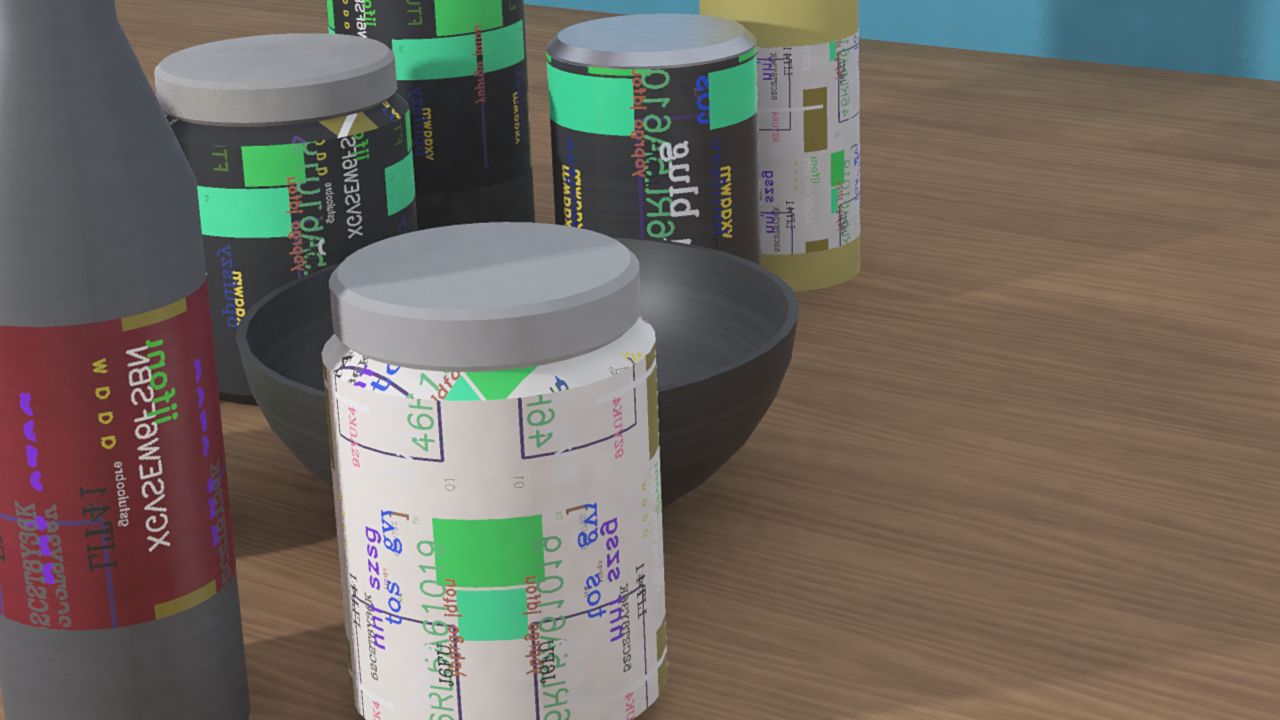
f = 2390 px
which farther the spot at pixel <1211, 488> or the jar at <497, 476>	spot at pixel <1211, 488>
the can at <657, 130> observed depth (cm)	81.5
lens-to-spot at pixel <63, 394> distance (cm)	54.1
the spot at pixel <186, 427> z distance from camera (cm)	55.9
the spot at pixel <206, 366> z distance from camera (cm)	56.5
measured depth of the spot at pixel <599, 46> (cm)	82.2
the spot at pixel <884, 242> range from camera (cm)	97.0
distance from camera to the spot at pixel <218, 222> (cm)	79.0
